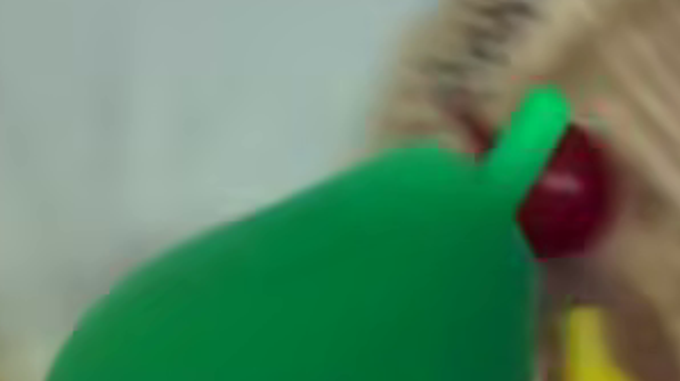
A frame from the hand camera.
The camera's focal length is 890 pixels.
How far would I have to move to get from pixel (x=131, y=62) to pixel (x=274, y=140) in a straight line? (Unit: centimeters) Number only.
8.3
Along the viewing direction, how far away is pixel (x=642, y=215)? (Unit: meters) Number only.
0.346
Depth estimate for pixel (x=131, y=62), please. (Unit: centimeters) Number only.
40.9
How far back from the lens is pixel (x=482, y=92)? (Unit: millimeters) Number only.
357
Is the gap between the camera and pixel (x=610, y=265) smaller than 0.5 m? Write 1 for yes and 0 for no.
1
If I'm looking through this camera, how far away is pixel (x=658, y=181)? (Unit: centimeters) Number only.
34.6
